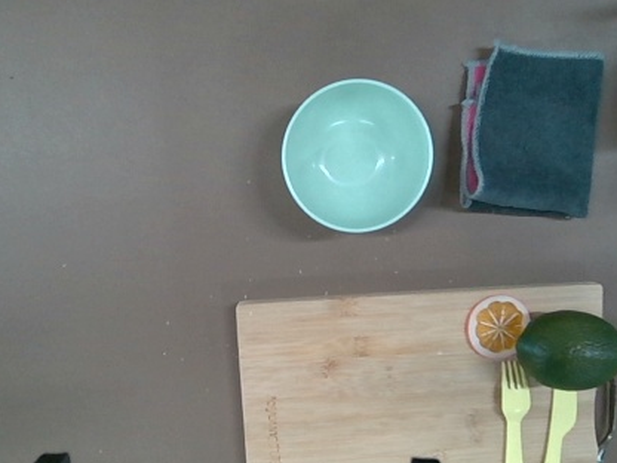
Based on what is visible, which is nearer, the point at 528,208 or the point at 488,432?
the point at 528,208

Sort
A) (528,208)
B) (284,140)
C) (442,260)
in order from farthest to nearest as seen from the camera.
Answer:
(442,260), (528,208), (284,140)

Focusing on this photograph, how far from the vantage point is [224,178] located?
20.02 inches

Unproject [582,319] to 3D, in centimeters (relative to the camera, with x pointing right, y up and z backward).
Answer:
(22.5, -7.3, -47.6)

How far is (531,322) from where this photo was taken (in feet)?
1.625

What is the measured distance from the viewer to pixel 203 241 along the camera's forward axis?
1.682 ft

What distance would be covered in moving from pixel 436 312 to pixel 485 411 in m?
0.105

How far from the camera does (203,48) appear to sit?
1.634 ft

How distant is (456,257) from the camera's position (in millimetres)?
524

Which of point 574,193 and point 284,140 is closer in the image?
point 284,140

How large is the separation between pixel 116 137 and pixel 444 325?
0.334m

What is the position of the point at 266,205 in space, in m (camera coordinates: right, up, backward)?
(-0.038, 0.023, -0.512)

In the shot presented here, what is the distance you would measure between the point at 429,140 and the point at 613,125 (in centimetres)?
18.6

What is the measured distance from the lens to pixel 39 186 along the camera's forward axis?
19.75 inches

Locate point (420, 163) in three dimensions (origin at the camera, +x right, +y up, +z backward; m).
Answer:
(0.089, 0.053, -0.465)

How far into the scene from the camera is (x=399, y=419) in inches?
20.50

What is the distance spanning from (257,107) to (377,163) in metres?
0.115

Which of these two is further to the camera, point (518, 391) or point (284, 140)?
point (518, 391)

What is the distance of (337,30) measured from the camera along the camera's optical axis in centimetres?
50.2

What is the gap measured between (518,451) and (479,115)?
1.006 ft

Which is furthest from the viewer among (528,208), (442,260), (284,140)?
(442,260)

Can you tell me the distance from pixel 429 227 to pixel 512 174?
0.082m

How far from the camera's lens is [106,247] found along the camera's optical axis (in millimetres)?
509
